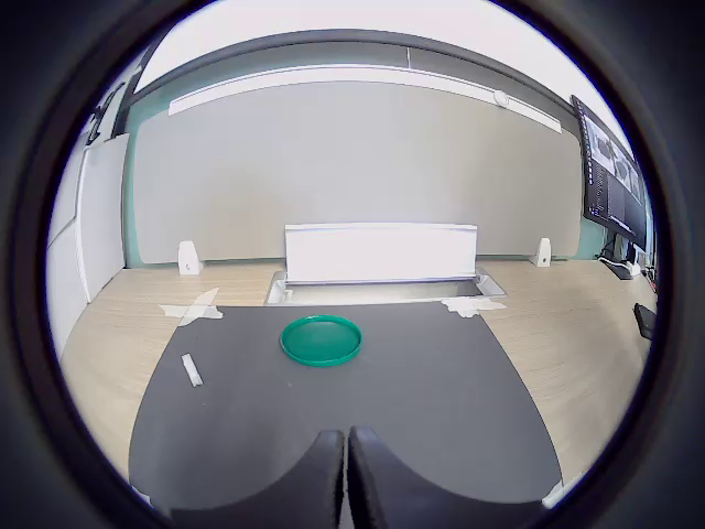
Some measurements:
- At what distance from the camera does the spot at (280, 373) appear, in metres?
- 0.280 metres.
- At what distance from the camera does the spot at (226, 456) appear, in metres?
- 0.173 metres.
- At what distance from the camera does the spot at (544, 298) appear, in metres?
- 0.411 metres.
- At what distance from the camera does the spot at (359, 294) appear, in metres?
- 0.471 metres.
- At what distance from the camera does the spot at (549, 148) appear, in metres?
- 0.439 metres.
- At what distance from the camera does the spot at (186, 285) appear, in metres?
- 0.437 metres.
